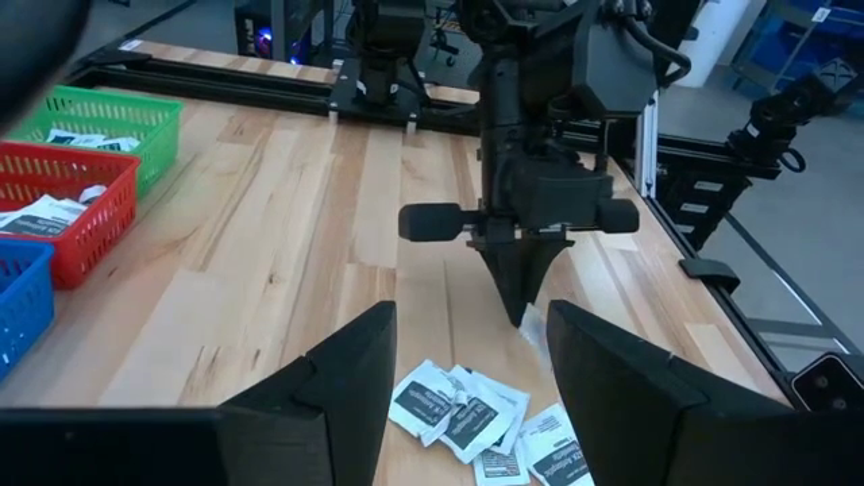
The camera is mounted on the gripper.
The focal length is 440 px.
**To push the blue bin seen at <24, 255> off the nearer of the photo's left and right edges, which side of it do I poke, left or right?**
Right.

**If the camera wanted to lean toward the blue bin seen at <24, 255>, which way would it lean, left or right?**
Left.

